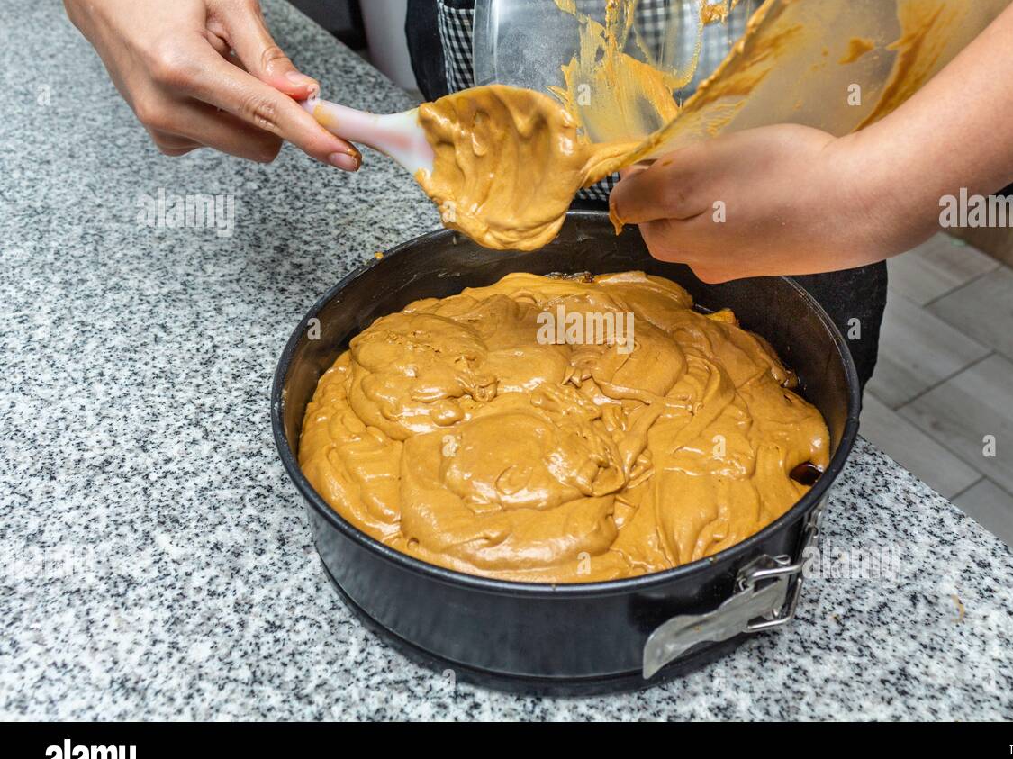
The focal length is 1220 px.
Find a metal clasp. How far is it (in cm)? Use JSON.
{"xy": [738, 610], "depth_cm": 48.5}
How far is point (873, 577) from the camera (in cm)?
55.9
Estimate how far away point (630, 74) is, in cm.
65.4
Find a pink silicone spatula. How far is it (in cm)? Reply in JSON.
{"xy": [377, 131], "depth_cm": 57.9}
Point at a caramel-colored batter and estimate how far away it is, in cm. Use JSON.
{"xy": [557, 431], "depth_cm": 57.5}
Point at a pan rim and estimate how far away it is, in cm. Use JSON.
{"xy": [523, 584], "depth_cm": 45.4}
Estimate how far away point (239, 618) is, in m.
0.54
